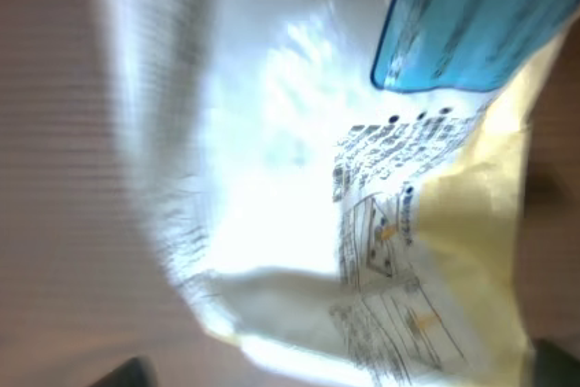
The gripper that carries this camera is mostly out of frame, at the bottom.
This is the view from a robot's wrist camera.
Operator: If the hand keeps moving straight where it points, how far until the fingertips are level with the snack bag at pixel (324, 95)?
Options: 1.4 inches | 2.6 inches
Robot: 2.6 inches
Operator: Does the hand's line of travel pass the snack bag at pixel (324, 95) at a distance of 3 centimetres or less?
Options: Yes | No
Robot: No
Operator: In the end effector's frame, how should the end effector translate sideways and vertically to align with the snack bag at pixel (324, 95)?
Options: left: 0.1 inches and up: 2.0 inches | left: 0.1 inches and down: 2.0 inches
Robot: left: 0.1 inches and up: 2.0 inches
